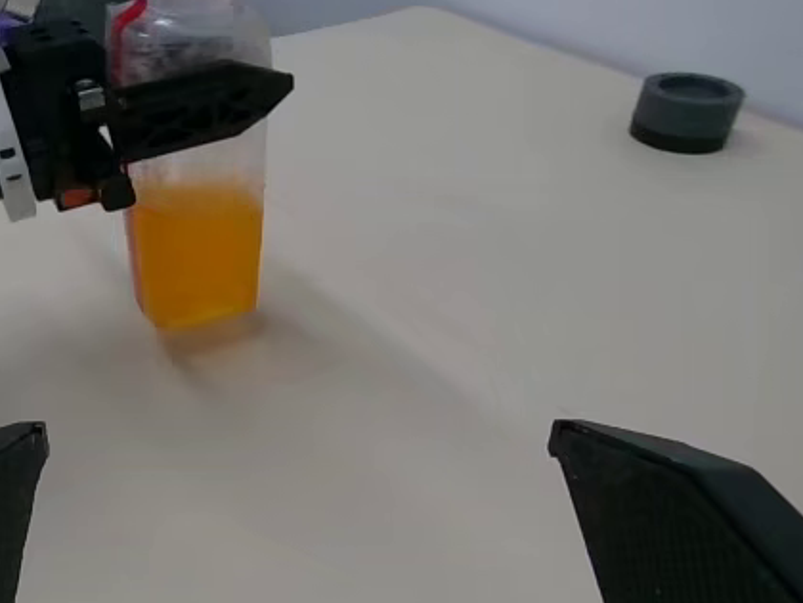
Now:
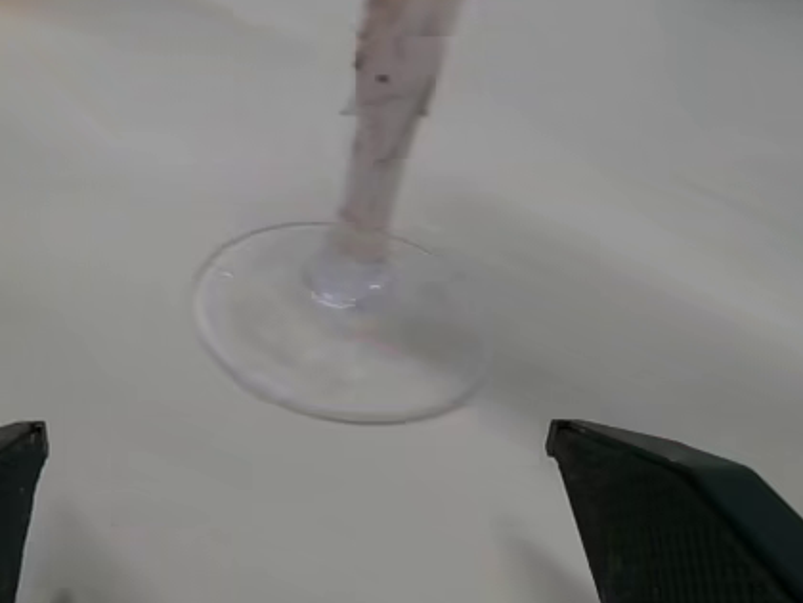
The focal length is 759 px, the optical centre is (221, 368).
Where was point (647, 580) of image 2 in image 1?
on the gripper
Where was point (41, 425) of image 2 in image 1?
on the gripper
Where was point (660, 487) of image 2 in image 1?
on the gripper
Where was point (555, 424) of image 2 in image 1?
on the gripper
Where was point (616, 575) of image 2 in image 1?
on the gripper
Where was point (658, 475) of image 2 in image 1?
on the gripper
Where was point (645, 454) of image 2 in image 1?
on the gripper
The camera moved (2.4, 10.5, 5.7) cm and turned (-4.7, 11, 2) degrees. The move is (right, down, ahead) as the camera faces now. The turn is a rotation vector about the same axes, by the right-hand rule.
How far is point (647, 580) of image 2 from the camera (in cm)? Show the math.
In image 1: it moves with the camera, so can't triangulate
Depth ~ 8.1 cm
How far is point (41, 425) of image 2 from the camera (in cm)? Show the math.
In image 1: it moves with the camera, so can't triangulate
Depth ~ 10.1 cm
